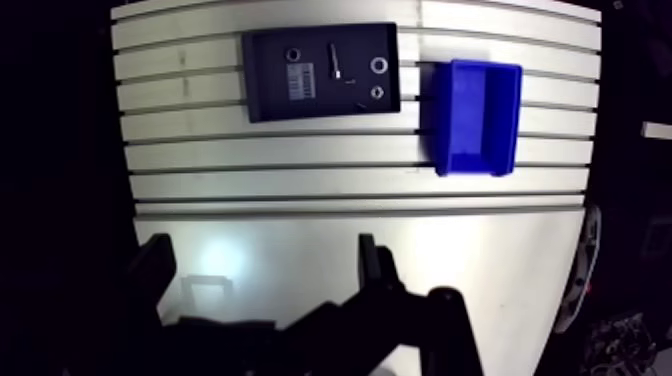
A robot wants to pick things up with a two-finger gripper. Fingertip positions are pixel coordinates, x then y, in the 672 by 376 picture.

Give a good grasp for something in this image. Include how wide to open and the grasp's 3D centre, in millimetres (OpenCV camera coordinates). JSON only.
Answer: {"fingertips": [[240, 81], [266, 74]], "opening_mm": 39, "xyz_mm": [-110, -170, 514]}

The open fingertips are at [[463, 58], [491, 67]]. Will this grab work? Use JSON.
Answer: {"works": false, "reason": "too_narrow"}

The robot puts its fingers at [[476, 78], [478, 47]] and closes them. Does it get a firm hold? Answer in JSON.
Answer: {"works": true}

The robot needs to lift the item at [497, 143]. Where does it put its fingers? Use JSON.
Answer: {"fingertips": [[430, 119], [458, 126]]}

